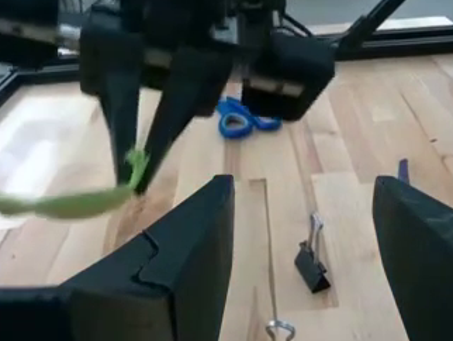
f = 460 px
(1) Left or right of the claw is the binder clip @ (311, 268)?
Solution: Right.
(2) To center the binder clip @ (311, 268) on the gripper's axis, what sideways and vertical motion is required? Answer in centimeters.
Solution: 2.4 centimeters to the right, 16.5 centimeters down.
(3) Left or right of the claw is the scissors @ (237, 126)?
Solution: Left.
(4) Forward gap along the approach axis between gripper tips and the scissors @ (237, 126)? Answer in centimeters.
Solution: 41.0 centimeters.
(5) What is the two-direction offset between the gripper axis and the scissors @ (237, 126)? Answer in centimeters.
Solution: 4.4 centimeters to the left, 14.2 centimeters down.
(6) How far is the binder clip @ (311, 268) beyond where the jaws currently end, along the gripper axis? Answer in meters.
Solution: 0.181 meters.
